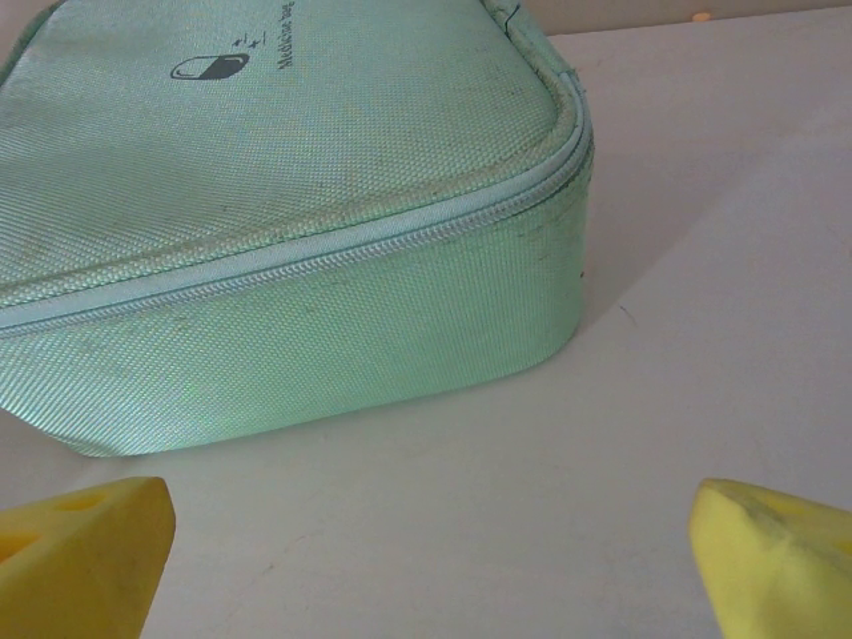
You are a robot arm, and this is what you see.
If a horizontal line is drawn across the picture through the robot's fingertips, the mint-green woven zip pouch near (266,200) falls above it.
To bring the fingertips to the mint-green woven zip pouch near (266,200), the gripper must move 4cm left, 4cm up and 7cm forward.
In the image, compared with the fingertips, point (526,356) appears higher.
